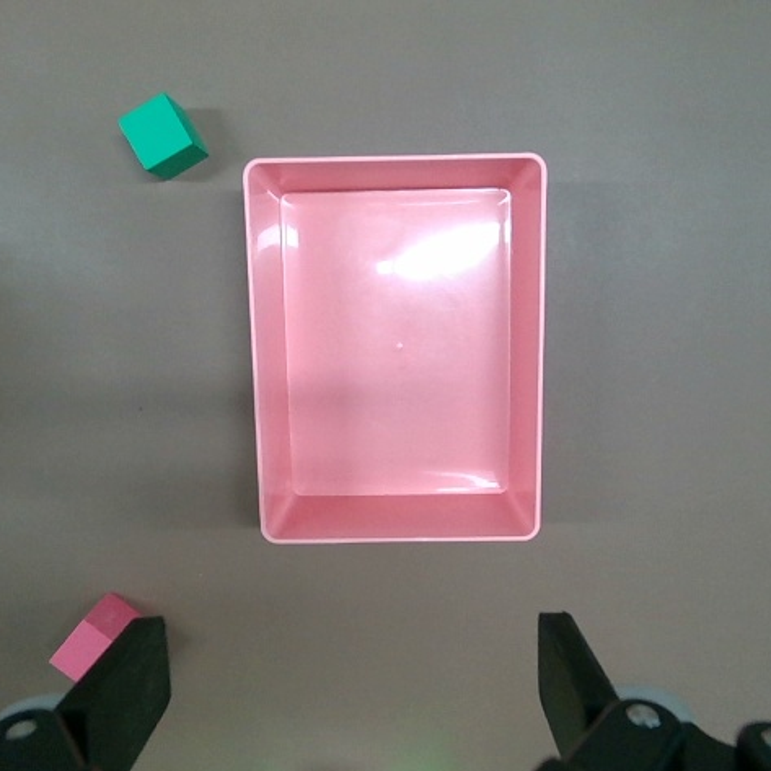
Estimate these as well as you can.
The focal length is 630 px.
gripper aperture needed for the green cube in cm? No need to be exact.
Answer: 6
